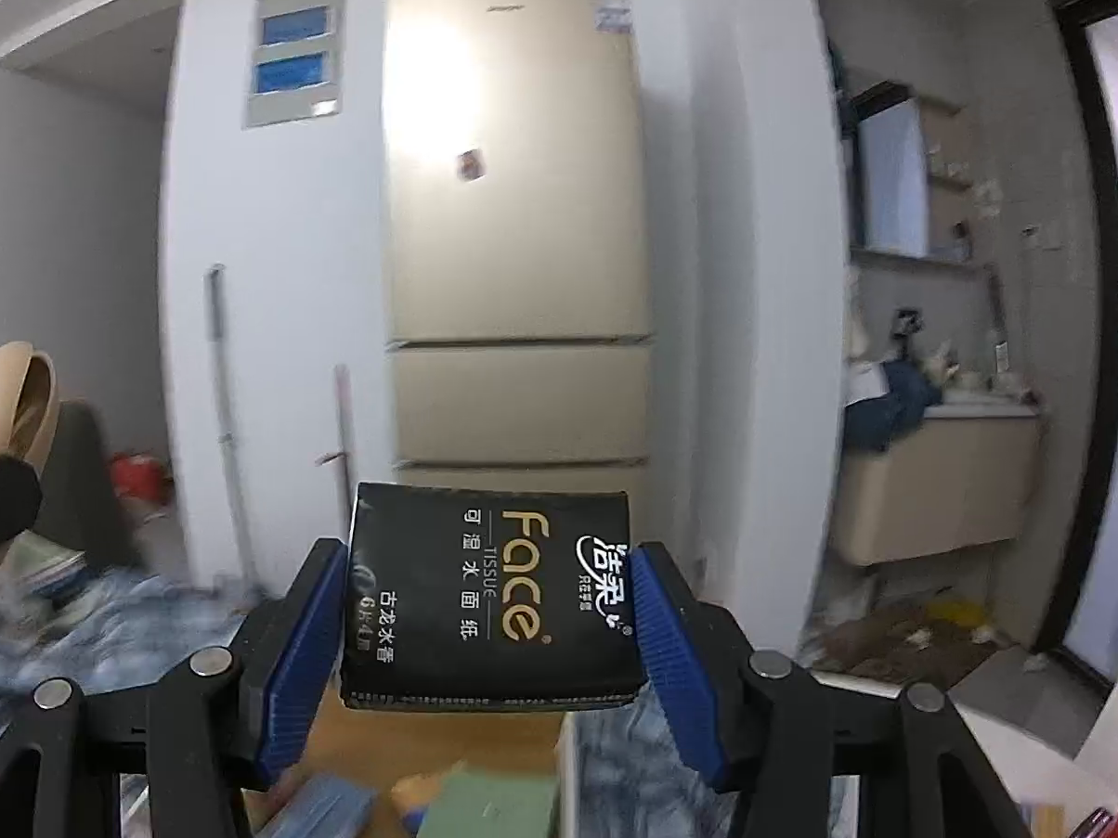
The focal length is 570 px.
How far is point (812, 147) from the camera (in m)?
1.04
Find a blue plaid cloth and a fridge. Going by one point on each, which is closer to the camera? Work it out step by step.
Blue plaid cloth: pixel (653, 829), depth ≈ 26.0 cm
Fridge: pixel (519, 355), depth ≈ 111.2 cm
Compare the depths: 26.0 < 111.2
Closer to the camera: blue plaid cloth
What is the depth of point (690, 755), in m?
0.07
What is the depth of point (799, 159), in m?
1.05
